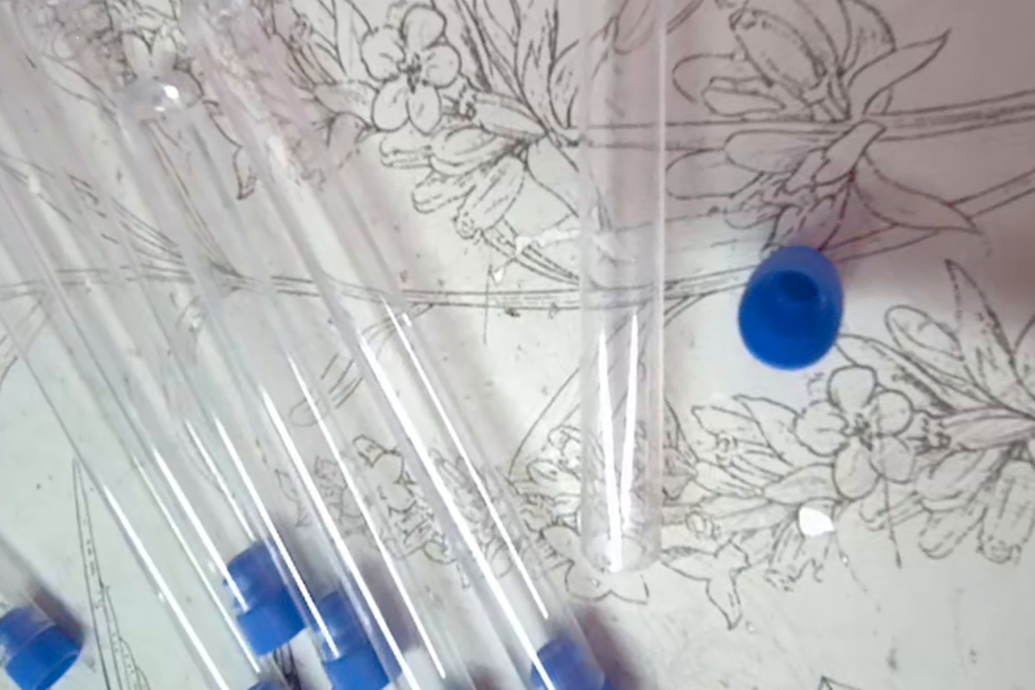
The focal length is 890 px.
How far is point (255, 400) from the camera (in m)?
0.20
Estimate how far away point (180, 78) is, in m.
0.19
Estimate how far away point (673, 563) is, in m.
0.17
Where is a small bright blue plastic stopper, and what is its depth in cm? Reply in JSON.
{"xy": [790, 301], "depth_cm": 13.2}
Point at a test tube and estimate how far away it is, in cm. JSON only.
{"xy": [238, 61], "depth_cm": 17.9}
